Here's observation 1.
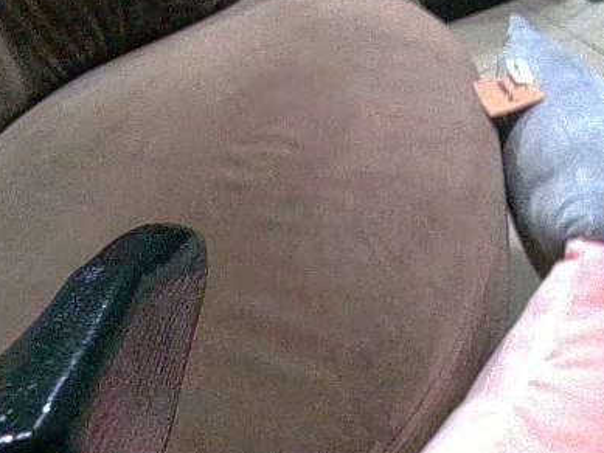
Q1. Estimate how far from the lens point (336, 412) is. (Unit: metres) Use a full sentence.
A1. In camera coordinates, point (336, 412) has a depth of 0.339 m.

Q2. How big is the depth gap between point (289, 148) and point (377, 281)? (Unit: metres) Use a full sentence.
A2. Measured from the camera, point (289, 148) sits behind point (377, 281) by 0.080 m.

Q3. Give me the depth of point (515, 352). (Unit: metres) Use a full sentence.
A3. The range from the camera to point (515, 352) is 0.361 m.

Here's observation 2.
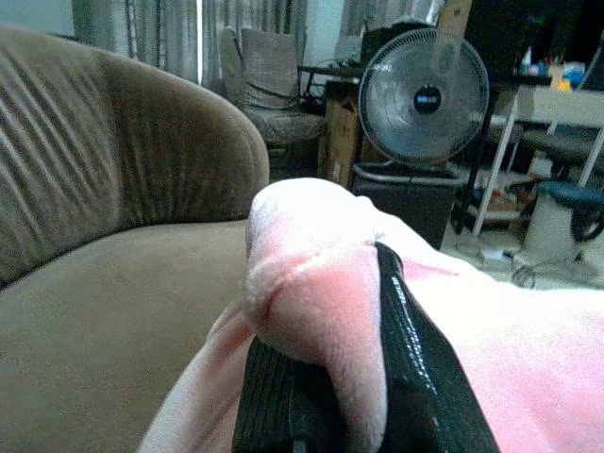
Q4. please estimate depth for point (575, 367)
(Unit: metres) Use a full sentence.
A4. The depth at point (575, 367) is 0.102 m.

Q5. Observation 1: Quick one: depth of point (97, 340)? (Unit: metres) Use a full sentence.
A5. The z-distance from the camera to point (97, 340) is 0.069 m.

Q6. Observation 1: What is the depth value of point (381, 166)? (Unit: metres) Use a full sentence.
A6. Measured from the camera, point (381, 166) is 0.434 m away.

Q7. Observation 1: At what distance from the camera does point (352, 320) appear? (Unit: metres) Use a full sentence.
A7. In camera coordinates, point (352, 320) has a depth of 0.364 m.

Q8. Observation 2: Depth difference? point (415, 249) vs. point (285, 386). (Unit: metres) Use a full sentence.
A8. Seen from the camera, point (415, 249) lies further off than point (285, 386) by about 0.061 m.

